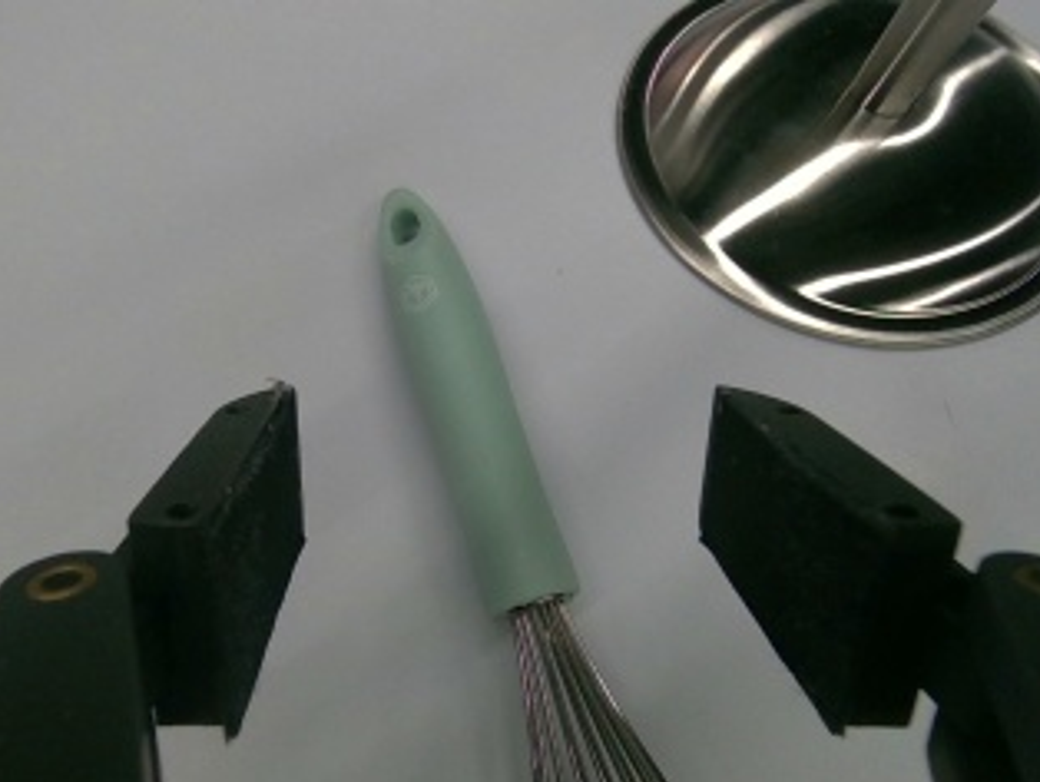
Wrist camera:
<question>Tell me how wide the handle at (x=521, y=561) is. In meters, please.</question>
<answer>0.021 m</answer>
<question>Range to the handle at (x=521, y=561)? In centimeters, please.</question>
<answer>16.1 cm</answer>
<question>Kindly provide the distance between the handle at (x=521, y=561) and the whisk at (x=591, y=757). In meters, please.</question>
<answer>0.043 m</answer>
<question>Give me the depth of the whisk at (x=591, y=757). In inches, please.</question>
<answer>6.0 in</answer>
